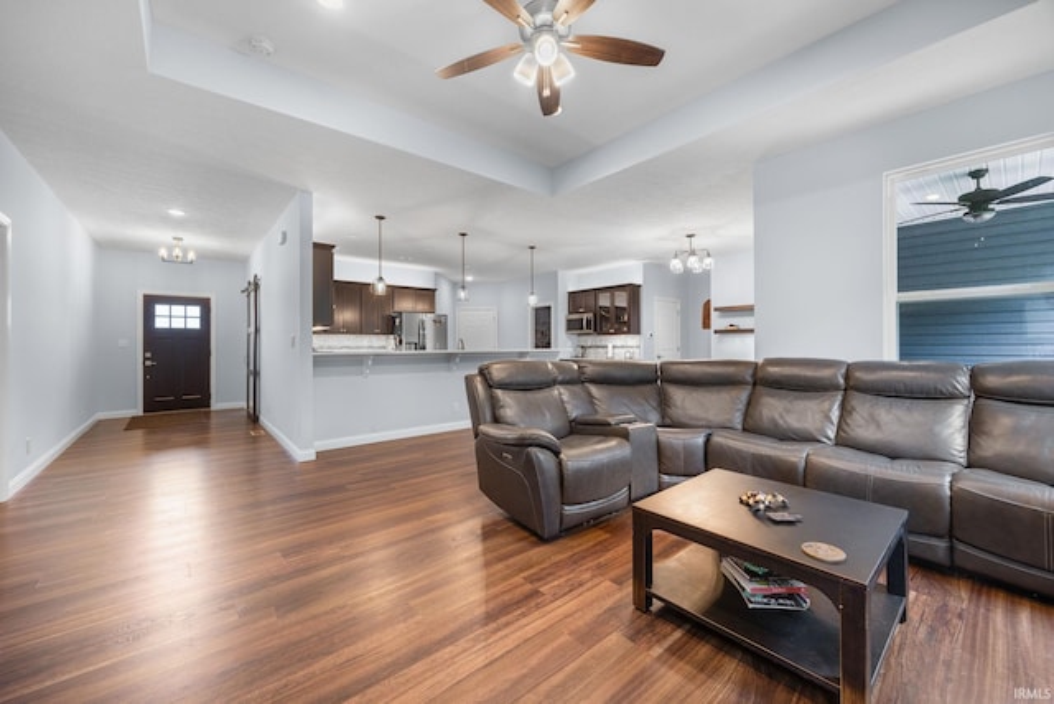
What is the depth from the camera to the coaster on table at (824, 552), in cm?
145.6
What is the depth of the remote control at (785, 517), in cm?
172.7
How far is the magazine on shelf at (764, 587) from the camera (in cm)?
168.3
